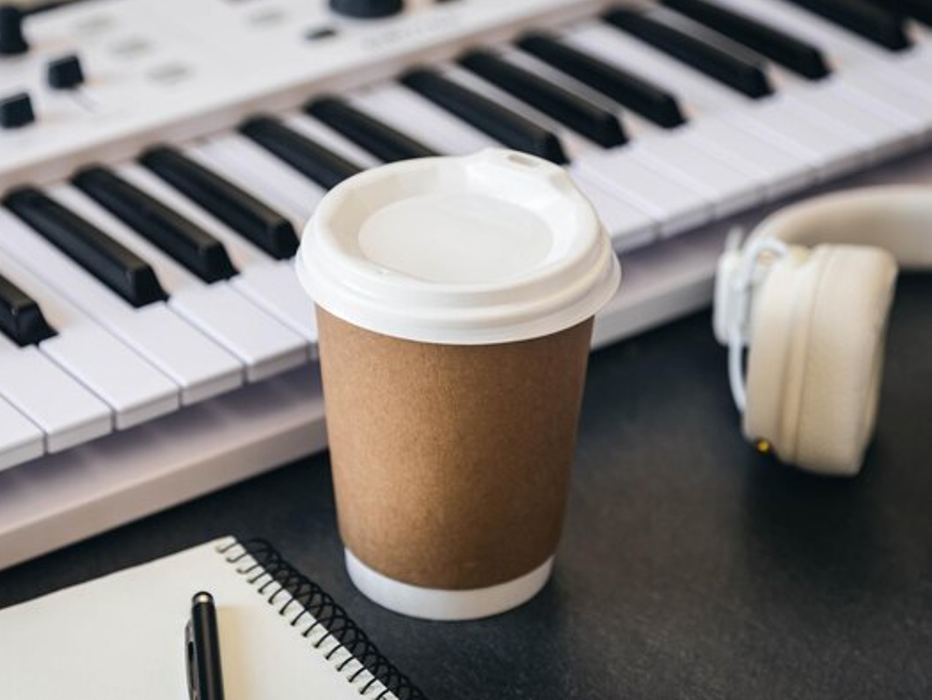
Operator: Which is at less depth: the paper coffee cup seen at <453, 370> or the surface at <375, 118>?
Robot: Looks like the paper coffee cup seen at <453, 370>.
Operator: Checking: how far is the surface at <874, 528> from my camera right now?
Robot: Maybe 802 mm.
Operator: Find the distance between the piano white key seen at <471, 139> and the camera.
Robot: 958 mm from the camera.
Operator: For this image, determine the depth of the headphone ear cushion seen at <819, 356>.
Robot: 779 mm.
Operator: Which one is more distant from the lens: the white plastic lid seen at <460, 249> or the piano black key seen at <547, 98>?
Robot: The piano black key is the farther one.
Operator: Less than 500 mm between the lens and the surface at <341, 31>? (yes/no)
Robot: no
